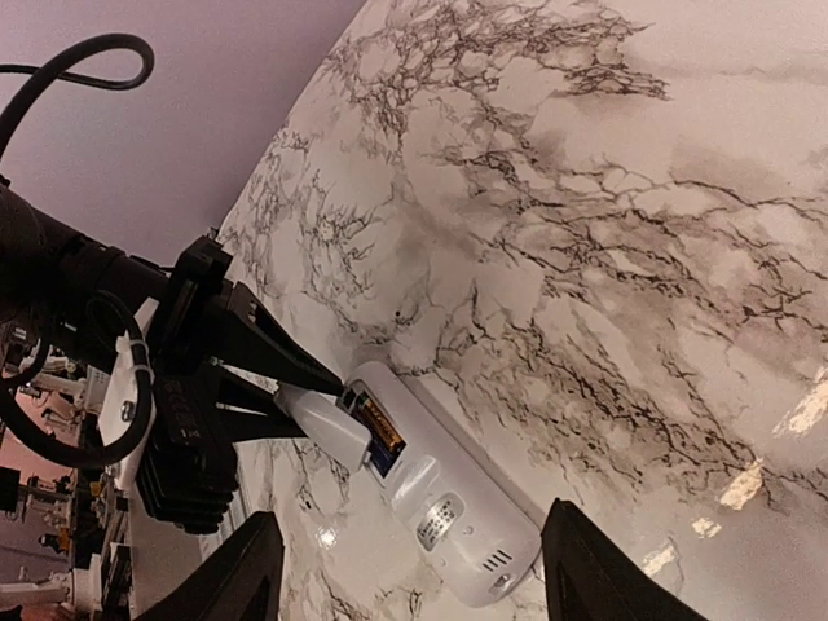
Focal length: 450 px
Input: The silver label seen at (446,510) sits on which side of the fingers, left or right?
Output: right
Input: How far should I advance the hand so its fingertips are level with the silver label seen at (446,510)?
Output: 4.9 cm
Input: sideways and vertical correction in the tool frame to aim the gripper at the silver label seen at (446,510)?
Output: right by 1.5 cm and down by 5.6 cm
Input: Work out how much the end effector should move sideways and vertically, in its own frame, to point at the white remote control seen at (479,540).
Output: right by 2.6 cm and down by 5.5 cm
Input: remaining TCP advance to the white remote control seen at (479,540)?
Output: 3.3 cm
